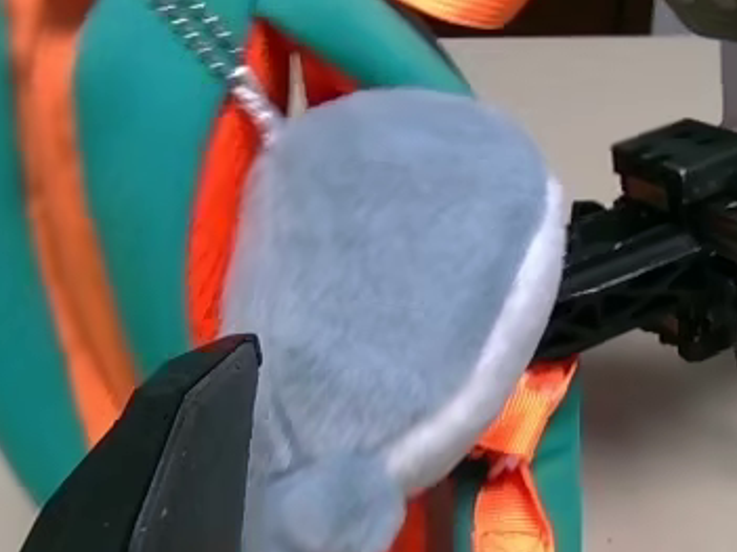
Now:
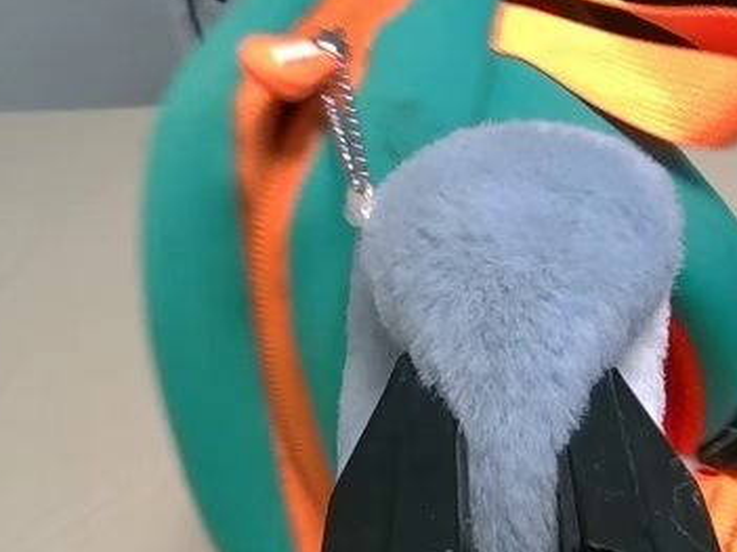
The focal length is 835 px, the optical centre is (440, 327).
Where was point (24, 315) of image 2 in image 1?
out of view
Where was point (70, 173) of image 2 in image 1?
out of view
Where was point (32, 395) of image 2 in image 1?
out of view
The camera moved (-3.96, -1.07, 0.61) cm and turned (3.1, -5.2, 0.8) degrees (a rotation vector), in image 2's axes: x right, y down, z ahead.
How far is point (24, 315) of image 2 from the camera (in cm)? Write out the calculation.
In image 1: out of view, so can't triangulate
Depth by eye ≈ 53.3 cm
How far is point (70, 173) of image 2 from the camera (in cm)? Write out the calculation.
In image 1: out of view, so can't triangulate
Depth by eye ≈ 70.4 cm
